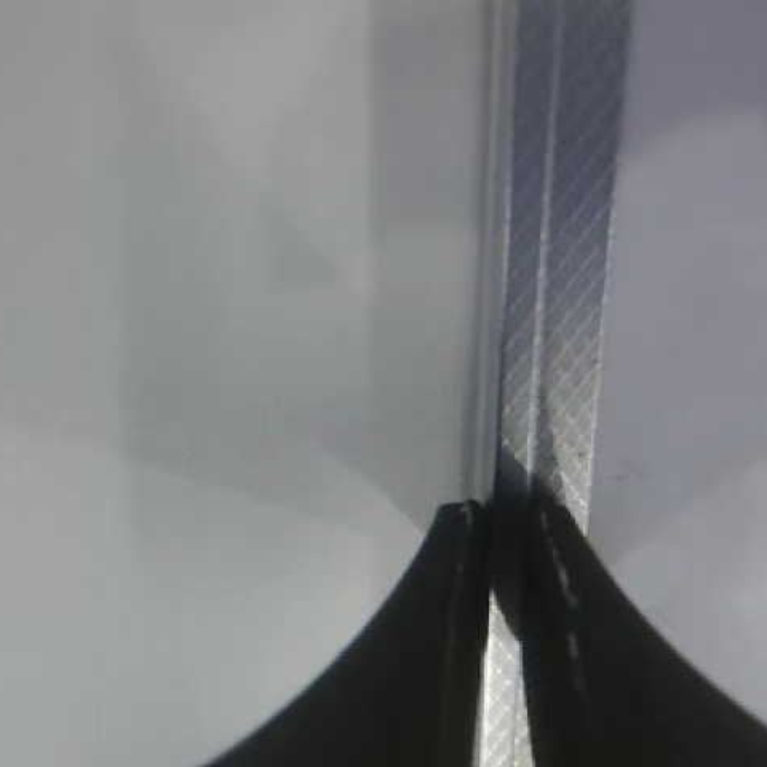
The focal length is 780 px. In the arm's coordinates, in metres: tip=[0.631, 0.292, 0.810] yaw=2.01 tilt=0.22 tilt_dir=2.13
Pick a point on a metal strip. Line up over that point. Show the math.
Metal strip: pixel (561, 51)
Spot straight below the gripper: (480, 521)
Offset right in the picture ≈ 0.012 m
Offset up in the picture ≈ 0.077 m
Picture right, in the arm's axes = (cos(yaw), sin(yaw)) = (cos(2.01), sin(2.01)) = (-0.425, 0.905)
Picture up, in the arm's axes = (-sin(yaw), cos(yaw)) = (-0.905, -0.425)
Move = offset right × picture right + offset up × picture up = 0.012 × (-0.425, 0.905) + 0.077 × (-0.905, -0.425) = (-0.075, -0.022) m
Target = tip + move = (0.631, 0.292) + (-0.075, -0.022) = (0.556, 0.270) m
Distance to move = √((-0.075)² + (-0.022)²) = 0.078 m
Lined up before moving (within 0.02 m)? 0.078 ≥ 0.02, so no
